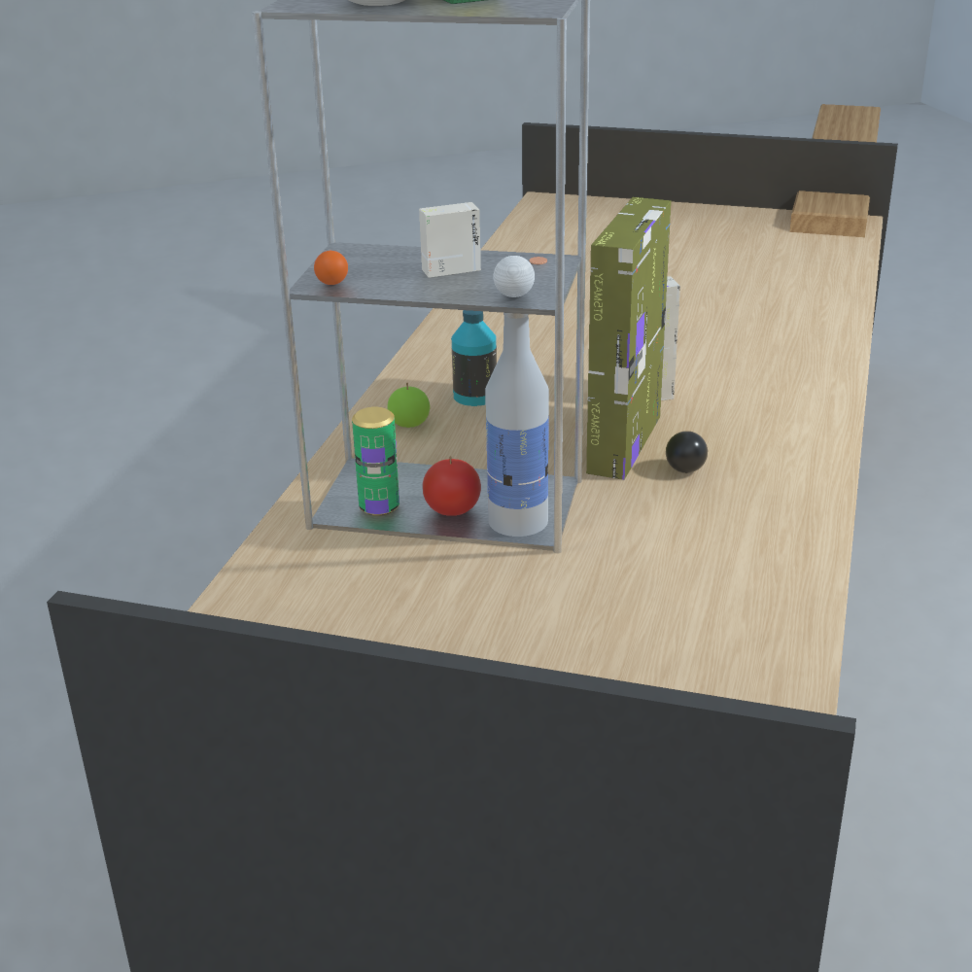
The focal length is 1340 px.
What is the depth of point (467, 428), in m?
1.939
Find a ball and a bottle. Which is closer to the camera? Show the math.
Ball: at (513, 276), depth: about 149.6 cm
Bottle: at (472, 359), depth: about 196.1 cm
Comparison: 149.6 < 196.1
Answer: ball
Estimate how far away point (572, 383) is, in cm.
205.9
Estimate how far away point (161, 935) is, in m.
1.507
